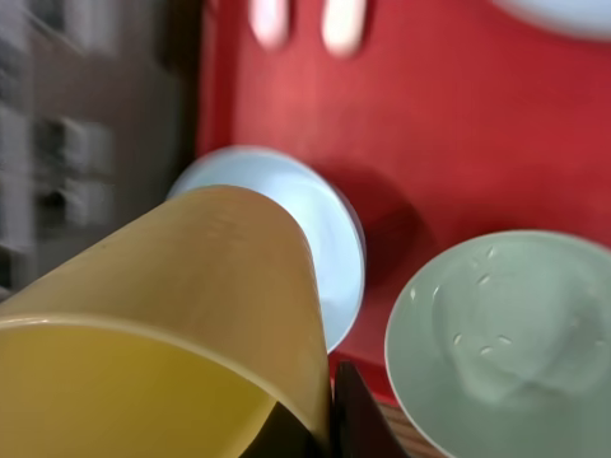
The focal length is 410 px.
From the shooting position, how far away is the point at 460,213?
21.8 cm

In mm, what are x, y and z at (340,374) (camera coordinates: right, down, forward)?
(7, 29, 83)

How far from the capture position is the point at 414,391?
0.203 meters

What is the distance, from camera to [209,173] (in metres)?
0.222

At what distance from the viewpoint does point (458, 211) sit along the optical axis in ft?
0.714

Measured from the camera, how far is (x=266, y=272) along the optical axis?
8.4 centimetres

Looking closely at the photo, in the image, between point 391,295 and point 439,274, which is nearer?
point 439,274

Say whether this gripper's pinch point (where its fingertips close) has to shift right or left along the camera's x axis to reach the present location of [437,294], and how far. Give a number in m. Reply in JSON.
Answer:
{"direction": "right", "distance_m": 0.066}

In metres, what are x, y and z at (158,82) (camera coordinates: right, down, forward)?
(-0.090, -0.091, 0.257)

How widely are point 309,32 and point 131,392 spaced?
202 mm

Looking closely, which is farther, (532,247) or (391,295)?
(391,295)

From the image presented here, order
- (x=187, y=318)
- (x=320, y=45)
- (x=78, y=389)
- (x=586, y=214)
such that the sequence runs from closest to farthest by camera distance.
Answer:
(x=187, y=318), (x=78, y=389), (x=586, y=214), (x=320, y=45)

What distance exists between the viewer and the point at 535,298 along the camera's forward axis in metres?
0.207

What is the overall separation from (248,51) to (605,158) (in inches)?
7.87

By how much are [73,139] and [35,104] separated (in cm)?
2.5

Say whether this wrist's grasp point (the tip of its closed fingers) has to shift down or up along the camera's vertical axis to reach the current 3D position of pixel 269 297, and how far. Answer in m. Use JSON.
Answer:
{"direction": "up", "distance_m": 0.022}

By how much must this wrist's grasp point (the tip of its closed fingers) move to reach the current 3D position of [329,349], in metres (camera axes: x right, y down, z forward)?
(0.008, 0.026, 0.114)

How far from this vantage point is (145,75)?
24.8cm

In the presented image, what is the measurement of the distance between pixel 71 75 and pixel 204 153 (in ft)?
0.263

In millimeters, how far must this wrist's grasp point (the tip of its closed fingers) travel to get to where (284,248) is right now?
32

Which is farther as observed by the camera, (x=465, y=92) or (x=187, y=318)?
(x=465, y=92)

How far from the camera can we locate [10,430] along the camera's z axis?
88mm

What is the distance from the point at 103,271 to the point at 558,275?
206 mm

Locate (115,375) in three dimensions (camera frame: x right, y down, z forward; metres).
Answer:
(-0.048, 0.037, 0.106)

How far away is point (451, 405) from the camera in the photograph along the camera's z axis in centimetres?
21.3

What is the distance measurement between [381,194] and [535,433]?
144mm

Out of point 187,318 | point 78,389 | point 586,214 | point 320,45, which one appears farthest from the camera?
point 320,45
